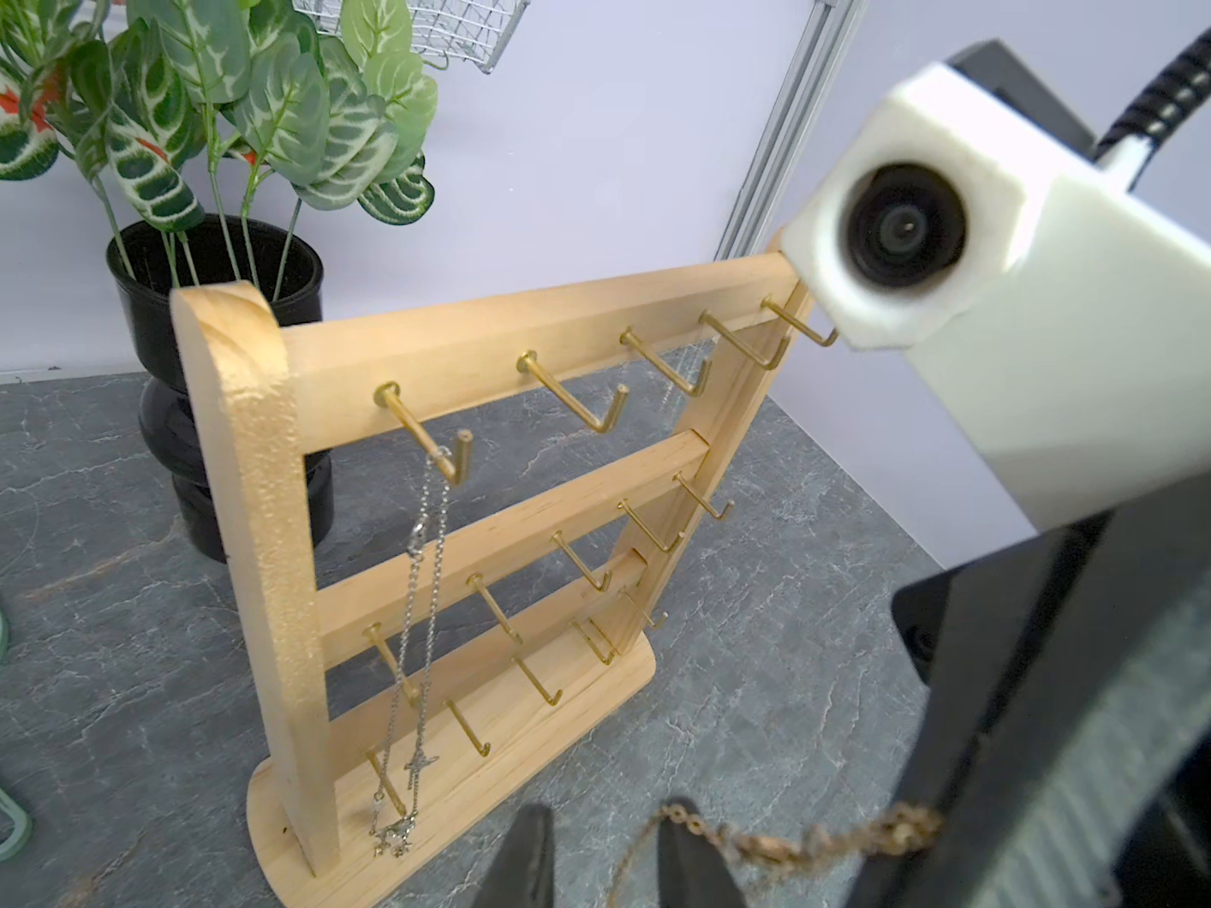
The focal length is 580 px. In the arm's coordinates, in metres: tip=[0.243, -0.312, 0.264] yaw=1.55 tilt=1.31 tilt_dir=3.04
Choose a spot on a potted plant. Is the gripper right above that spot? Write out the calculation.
Potted plant: at (301, 116)
Where the gripper would land: below the picture
Offset right in the picture: about -0.146 m
Offset up in the picture: about 0.275 m
Picture right, in the arm's axes = (cos(yaw), sin(yaw)) = (cos(1.55), sin(1.55)) = (0.021, 1.000)
Picture up, in the arm's axes = (-sin(yaw), cos(yaw)) = (-1.000, 0.021)
Move = offset right * picture right + offset up * picture up = -0.146 * (0.021, 1.000) + 0.275 * (-1.000, 0.021) = (-0.278, -0.140) m
New position = tip + move = (0.243, -0.312) + (-0.278, -0.140) = (-0.035, -0.452) m
Distance to move = sqrt((-0.278)^2 + (-0.140)^2) = 0.311 m
Lined up (within 0.02 m)? 0.311 >= 0.02, so no
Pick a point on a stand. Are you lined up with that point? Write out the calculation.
Stand: at (265, 534)
Where the gripper would land: below the picture
Offset right in the picture: about -0.074 m
Offset up in the picture: about 0.053 m
Picture right, in the arm's axes = (cos(yaw), sin(yaw)) = (cos(1.55), sin(1.55)) = (0.021, 1.000)
Picture up, in the arm's axes = (-sin(yaw), cos(yaw)) = (-1.000, 0.021)
Move = offset right * picture right + offset up * picture up = -0.074 * (0.021, 1.000) + 0.053 * (-1.000, 0.021) = (-0.055, -0.073) m
New position = tip + move = (0.243, -0.312) + (-0.055, -0.073) = (0.188, -0.385) m
Distance to move = sqrt((-0.055)^2 + (-0.073)^2) = 0.091 m
Lined up (within 0.02 m)? 0.091 >= 0.02, so no
